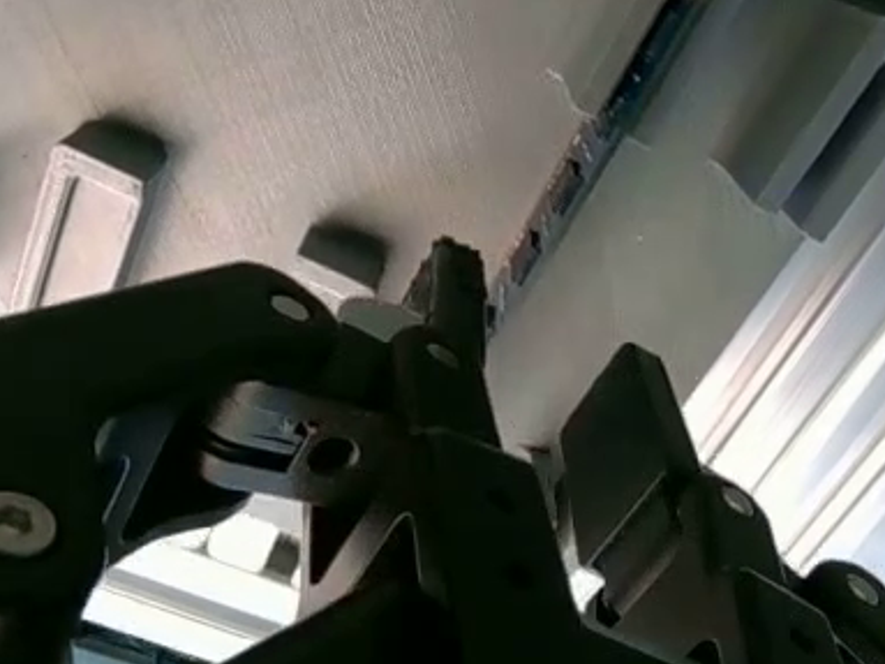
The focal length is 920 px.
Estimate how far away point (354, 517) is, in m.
0.114
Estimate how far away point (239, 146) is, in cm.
17.7
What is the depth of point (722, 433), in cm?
21.5
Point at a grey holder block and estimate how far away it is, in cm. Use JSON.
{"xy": [102, 172], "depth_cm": 16.8}
